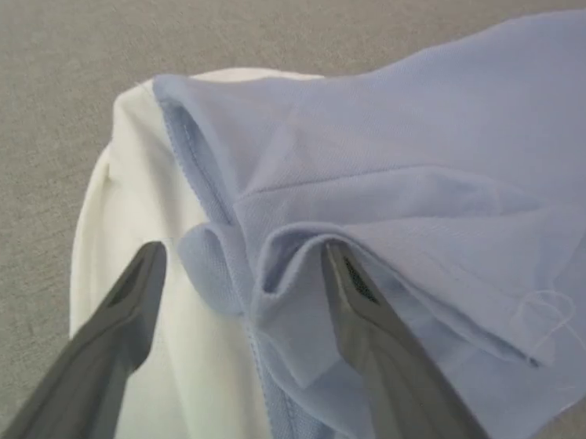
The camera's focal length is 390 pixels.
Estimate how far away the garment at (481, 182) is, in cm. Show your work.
True span ≈ 19.2 cm
Edge pixels: (455, 41), (528, 430)
Span in pixels = √((528 - 455)² + (430 - 41)²) = 396 px
Distance from the camera = focal length · true span / span in pixels = 390 · 19.2 / 396 = 18.9 cm
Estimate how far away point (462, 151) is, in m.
0.18
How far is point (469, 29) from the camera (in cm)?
24.4
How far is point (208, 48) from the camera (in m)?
0.24
